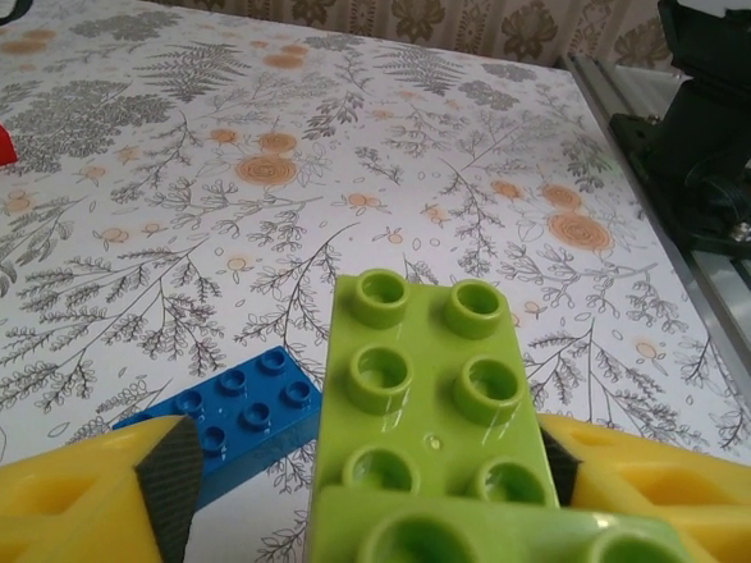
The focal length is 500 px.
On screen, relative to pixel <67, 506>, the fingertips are higher.
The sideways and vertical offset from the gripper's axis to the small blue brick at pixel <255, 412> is 0.032 m to the left and 0.047 m down.
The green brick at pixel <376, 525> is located 0.046 m from the end effector's fingertips.
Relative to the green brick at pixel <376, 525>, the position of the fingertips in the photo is higher.
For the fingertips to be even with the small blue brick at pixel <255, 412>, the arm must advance 0.056 m.
